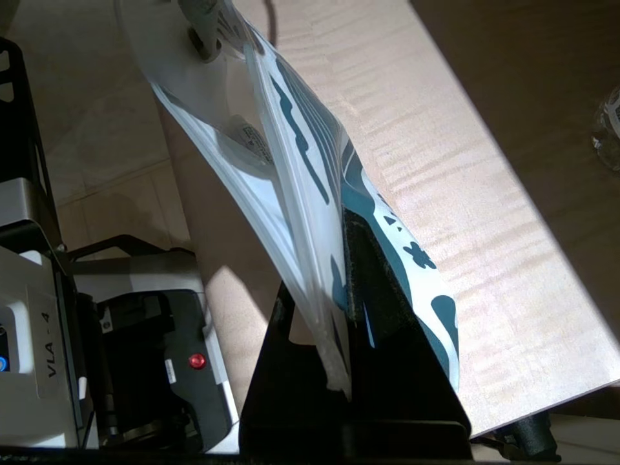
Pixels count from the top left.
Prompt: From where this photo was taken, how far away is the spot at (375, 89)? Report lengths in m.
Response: approx. 0.293 metres

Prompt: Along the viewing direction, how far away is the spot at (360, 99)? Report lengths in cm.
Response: approx. 29.0 centimetres

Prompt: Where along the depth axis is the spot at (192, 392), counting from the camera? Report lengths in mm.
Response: approx. 711 millimetres

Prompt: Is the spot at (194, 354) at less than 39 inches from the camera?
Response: yes

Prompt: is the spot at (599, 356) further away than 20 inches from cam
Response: no

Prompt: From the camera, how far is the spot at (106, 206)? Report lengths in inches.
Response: approx. 44.9 inches

